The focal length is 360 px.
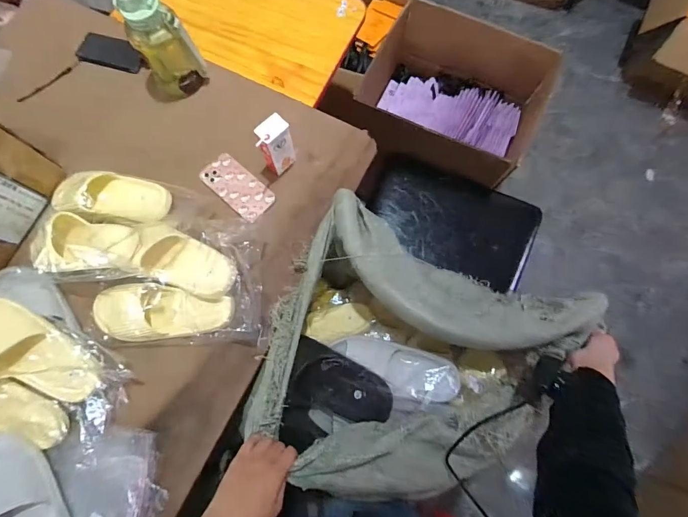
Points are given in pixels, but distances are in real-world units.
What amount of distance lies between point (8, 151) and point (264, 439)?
2.182ft

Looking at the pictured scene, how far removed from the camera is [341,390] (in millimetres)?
641

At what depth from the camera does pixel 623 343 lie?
138.7 cm

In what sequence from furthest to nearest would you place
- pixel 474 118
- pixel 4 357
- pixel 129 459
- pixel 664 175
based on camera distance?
pixel 664 175, pixel 474 118, pixel 129 459, pixel 4 357

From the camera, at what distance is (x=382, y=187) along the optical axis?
38.54 inches

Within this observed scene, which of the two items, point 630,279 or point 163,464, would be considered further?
point 630,279

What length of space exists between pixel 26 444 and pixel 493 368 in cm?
84.6

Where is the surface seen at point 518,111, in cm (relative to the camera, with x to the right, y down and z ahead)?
(51.1, -43.4, 109.7)

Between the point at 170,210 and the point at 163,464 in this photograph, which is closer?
the point at 163,464

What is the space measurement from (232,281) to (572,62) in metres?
1.401

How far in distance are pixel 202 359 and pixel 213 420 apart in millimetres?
116

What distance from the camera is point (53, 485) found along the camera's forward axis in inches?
22.92

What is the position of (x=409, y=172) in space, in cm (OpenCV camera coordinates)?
(16.9, -22.8, 96.5)

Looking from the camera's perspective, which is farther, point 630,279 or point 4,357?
point 630,279

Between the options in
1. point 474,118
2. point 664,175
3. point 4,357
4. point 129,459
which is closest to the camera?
point 4,357

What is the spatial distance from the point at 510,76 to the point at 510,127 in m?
0.147

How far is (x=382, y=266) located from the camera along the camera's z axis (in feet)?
2.151

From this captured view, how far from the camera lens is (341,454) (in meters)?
0.494

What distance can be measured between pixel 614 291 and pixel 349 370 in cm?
117.3

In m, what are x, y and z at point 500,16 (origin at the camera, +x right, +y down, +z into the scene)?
(0.616, -0.963, 1.466)

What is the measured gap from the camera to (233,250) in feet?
1.940

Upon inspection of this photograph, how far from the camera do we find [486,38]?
1090 millimetres

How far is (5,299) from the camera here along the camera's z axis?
60.6 cm
